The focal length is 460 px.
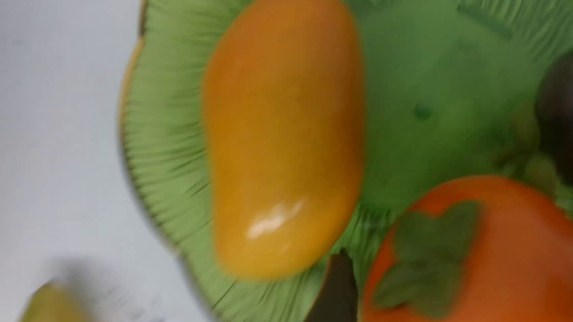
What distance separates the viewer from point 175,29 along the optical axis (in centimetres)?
20.1

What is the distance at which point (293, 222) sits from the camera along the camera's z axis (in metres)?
0.161

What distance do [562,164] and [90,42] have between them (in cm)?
22.3

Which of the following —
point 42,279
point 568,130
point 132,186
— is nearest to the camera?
point 568,130

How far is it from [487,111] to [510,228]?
84mm

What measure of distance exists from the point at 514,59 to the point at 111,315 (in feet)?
0.730

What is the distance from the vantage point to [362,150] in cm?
18.1

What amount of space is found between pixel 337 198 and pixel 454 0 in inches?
4.53

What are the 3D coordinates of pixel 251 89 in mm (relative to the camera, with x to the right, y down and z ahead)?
(-12, -25, 161)

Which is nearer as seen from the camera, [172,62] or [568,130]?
[568,130]

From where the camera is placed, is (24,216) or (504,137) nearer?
(504,137)

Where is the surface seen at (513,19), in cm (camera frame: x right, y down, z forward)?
(10.2, -6.4, 20.8)

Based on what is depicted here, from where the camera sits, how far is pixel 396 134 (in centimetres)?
21.0

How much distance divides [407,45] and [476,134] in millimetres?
52

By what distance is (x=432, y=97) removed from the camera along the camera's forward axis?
0.687ft

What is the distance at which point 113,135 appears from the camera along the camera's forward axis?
0.773 feet

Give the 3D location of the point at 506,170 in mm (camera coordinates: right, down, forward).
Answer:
(95, 4, 197)

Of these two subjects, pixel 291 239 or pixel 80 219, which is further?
pixel 80 219

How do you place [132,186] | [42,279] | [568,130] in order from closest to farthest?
[568,130] → [132,186] → [42,279]

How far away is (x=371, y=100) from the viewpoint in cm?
21.4

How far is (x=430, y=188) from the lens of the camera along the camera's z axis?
0.671 feet

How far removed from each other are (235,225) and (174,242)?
3.8cm

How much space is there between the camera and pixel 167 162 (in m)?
0.198
